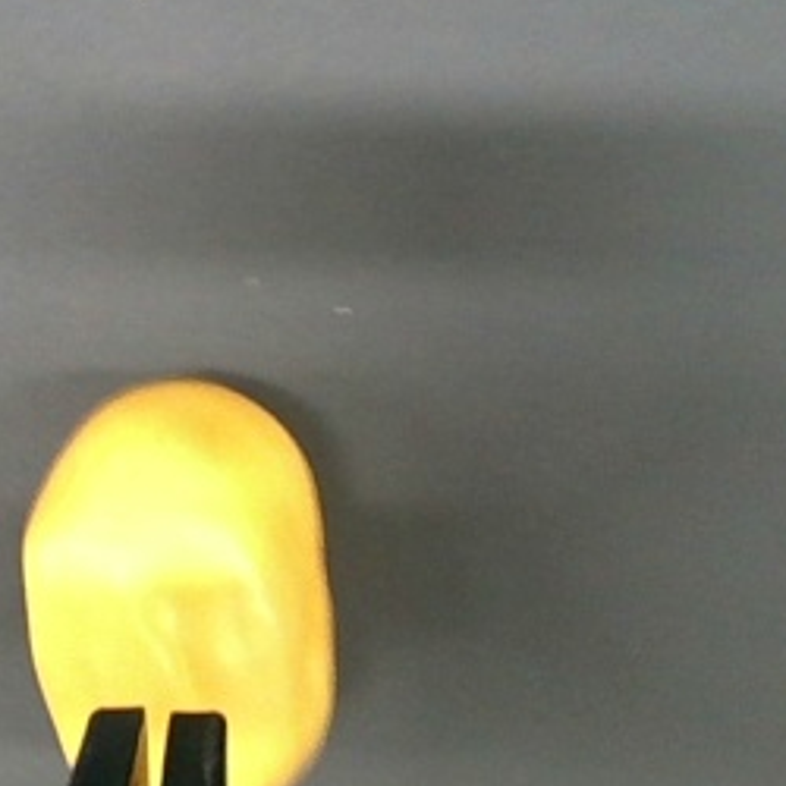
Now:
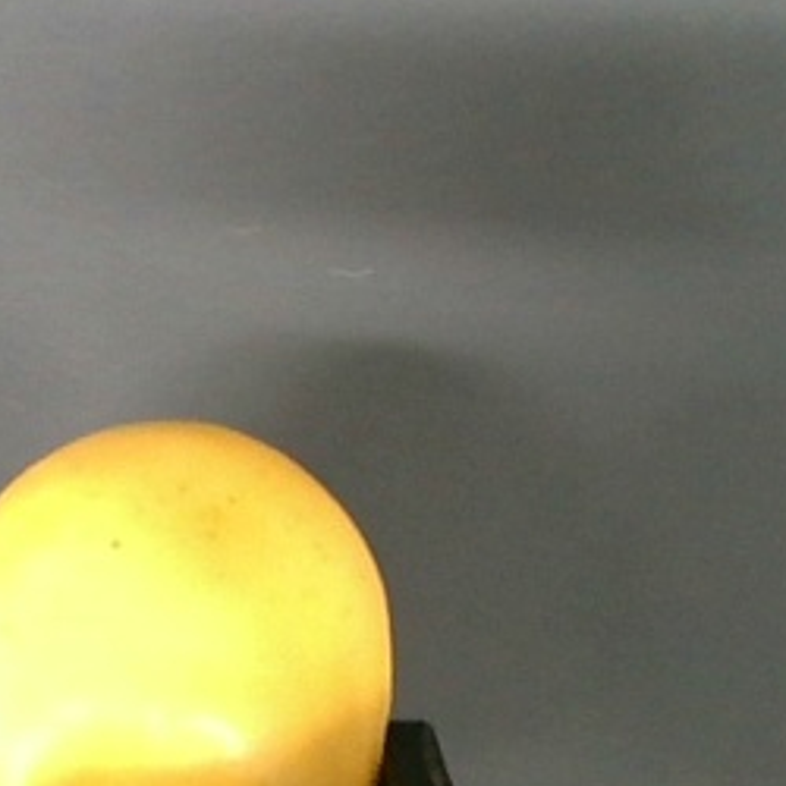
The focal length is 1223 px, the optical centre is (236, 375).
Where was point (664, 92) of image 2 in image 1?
[584, 142]
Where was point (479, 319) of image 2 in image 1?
[450, 336]
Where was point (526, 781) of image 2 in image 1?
[519, 731]
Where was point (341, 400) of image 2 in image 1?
[341, 415]
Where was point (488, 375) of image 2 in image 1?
[461, 383]
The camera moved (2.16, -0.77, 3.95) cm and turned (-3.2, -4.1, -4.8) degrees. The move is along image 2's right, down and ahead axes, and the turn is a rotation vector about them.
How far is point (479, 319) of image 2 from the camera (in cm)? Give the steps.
Match in image 1: (450, 336)
Lens distortion: small
Corrected for the turn = (450, 336) rotated by (3.2, 4.1, 4.8) degrees = (548, 288)
Disparity in x = 548 - 479 = 69 px
Pixels from centre = 548 - 236 = 312 px
Depth = (focal length * move right - pixels from centre * move ahead) / disparity = (1223 * 2.16 - 312 * 3.95) / 69 = (2641.68 - 1232.4) / 69 = 1409.28 / 69 = 20.4 cm
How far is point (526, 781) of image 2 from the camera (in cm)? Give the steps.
Match in image 1: (519, 731)
Lens distortion: small
Corrected for the turn = (519, 731) rotated by (3.2, 4.1, 4.8) degrees = (579, 690)
Disparity in y = 690 - 781 = -91 px
Pixels from centre = 690 - 375 = 315 px
Depth = (focal length * move down - pixels from centre * move ahead) / disparity = (1223 * (-0.77) - 315 * 3.95) / (-91) = (-941.71 - 1244.25) / (-91) = -2185.96 / (-91) = 24.0 cm
